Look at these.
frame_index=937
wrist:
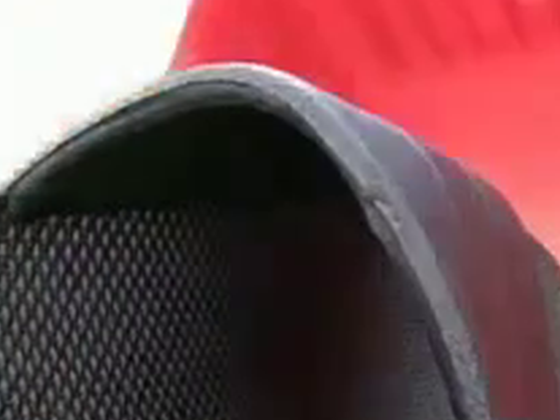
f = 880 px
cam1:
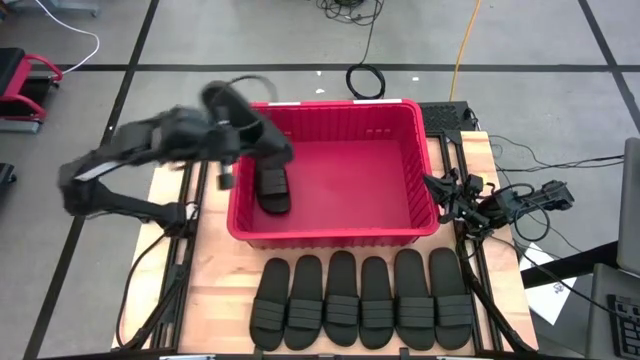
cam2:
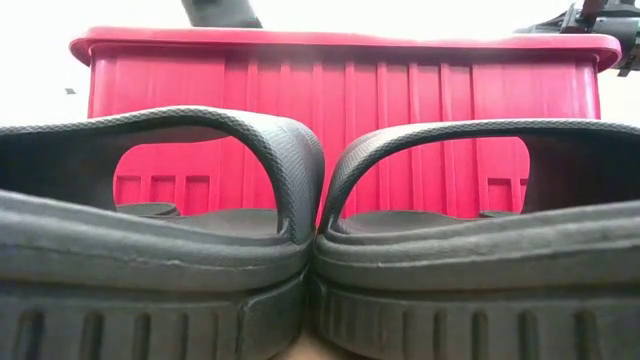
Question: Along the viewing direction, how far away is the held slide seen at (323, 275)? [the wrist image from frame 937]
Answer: roughly 160 millimetres

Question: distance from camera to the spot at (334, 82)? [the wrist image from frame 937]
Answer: roughly 577 millimetres

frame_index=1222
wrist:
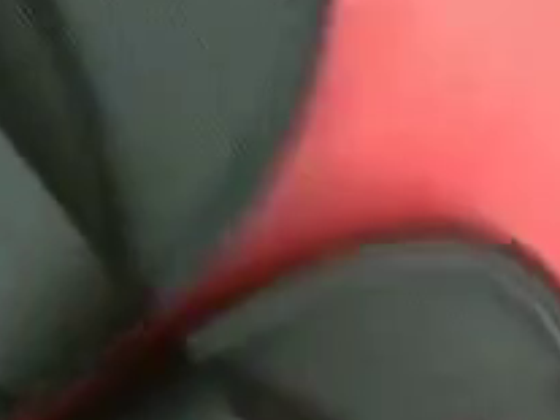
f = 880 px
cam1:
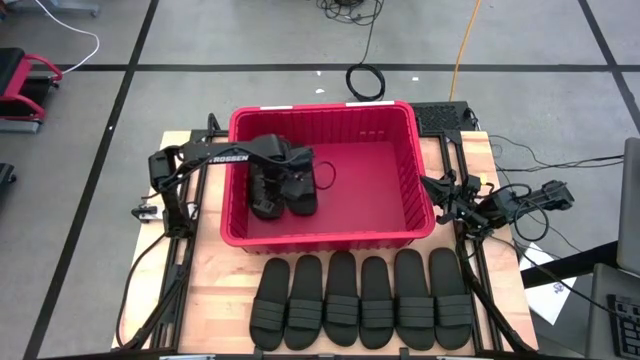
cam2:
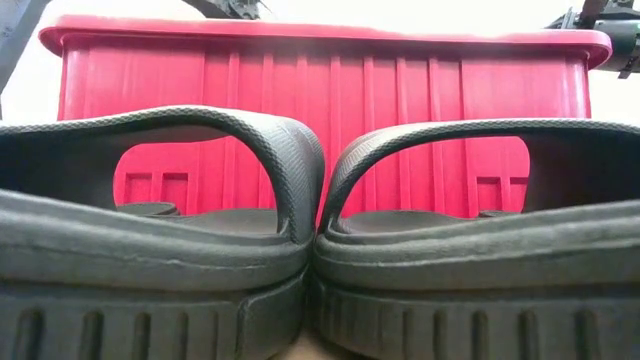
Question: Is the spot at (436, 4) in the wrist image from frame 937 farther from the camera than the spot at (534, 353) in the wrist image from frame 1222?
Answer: yes

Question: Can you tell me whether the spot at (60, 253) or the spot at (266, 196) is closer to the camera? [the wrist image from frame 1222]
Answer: the spot at (60, 253)

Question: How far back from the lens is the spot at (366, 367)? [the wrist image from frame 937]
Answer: roughly 155 millimetres

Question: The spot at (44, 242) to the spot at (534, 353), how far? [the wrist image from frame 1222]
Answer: roughly 94 millimetres

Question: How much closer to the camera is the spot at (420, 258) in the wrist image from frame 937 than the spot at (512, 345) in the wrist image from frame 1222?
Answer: 75 millimetres

